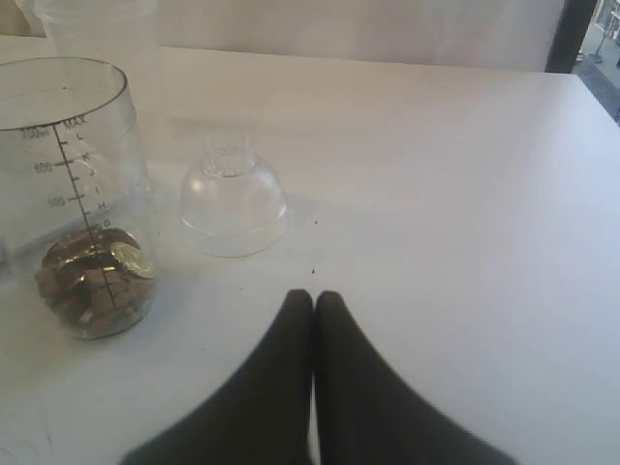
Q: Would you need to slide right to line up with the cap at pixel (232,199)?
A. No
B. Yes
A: A
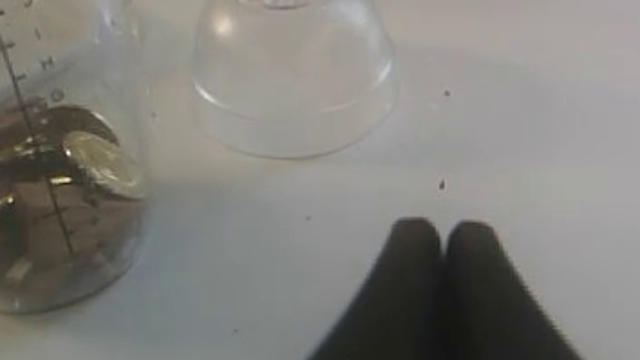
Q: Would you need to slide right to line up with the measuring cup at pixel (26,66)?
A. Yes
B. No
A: B
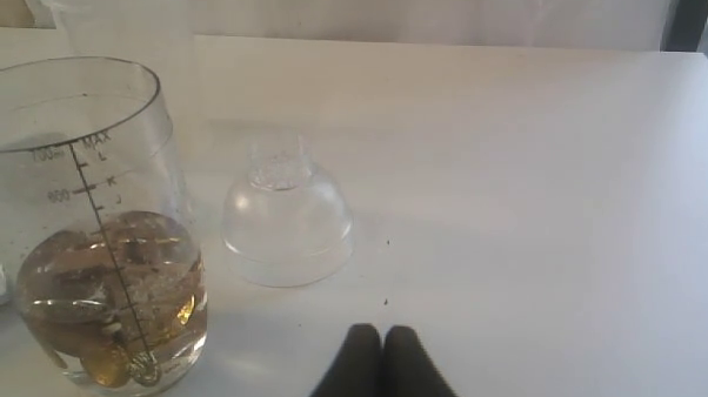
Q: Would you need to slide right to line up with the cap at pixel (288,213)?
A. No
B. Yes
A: A
